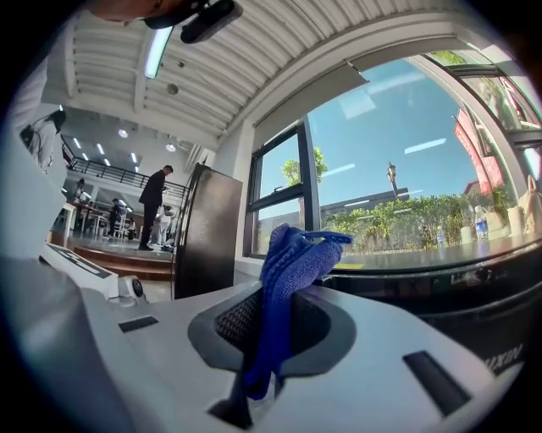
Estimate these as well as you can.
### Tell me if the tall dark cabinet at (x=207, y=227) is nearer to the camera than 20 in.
No.

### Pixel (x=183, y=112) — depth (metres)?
That's 1.820 m.

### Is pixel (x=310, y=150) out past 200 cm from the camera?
No.

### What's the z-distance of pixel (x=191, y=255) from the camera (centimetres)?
Roughly 71.8 cm.

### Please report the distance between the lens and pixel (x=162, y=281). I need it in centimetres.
Approximately 119.3 cm.

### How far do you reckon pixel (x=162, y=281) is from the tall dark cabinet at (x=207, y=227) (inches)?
roughly 49.8 in

